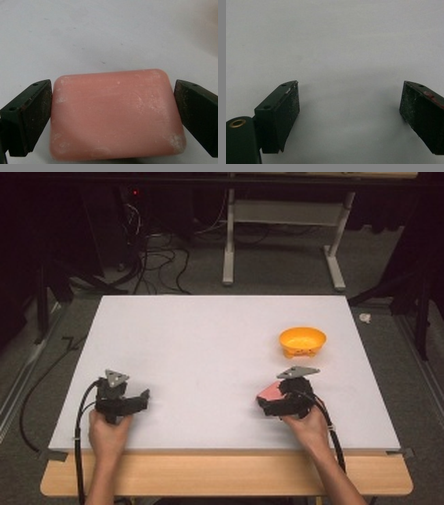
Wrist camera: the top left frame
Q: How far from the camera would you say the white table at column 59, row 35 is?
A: 150 millimetres or so.
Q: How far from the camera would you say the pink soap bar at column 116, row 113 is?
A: 78 millimetres or so.
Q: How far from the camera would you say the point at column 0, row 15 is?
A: 165 millimetres or so.
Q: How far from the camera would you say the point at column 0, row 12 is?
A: 167 millimetres or so.
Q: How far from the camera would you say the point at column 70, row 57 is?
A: 138 millimetres or so.
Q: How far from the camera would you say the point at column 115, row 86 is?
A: 84 millimetres or so.
